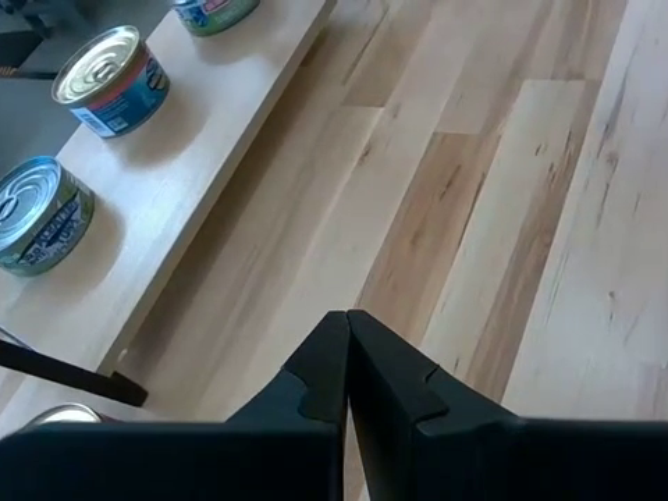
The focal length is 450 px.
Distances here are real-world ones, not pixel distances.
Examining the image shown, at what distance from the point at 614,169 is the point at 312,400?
24.4 cm

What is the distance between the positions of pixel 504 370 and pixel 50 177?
1.016 feet

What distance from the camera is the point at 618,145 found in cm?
25.0

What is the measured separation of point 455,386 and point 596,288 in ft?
0.596

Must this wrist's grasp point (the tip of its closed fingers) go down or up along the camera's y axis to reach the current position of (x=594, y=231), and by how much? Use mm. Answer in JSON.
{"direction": "up", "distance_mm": 29}

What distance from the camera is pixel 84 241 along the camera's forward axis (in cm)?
30.9

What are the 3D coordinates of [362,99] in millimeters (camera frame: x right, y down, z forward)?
(21, -114, 343)

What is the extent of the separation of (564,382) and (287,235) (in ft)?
0.588

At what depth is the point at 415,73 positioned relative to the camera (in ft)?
1.106

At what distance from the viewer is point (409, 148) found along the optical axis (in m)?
0.302

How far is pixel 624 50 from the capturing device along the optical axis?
0.280m

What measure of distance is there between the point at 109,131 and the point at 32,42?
3761 millimetres

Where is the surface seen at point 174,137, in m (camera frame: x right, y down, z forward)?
(-0.120, -0.085, 0.331)

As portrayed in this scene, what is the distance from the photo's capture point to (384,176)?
29.8cm

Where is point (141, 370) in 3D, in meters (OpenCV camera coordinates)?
(-0.127, 0.079, 0.289)

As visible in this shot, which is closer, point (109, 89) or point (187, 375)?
point (187, 375)

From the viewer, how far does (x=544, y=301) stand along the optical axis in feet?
0.729

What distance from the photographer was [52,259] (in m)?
0.304

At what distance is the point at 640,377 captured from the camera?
0.633ft

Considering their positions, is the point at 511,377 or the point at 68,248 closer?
the point at 511,377

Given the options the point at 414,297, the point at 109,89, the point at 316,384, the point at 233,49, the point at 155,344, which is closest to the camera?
the point at 316,384

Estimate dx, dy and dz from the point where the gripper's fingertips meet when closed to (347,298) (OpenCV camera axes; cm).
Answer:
(0.3, 0.8, 15.2)

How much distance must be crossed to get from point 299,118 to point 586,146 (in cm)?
20.1

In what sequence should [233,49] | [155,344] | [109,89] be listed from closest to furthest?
[155,344]
[109,89]
[233,49]

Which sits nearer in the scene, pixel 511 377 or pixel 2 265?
pixel 511 377

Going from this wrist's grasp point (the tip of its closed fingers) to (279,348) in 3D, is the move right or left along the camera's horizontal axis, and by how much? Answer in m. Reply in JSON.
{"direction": "left", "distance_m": 0.036}

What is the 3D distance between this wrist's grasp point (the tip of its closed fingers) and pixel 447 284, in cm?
14.6
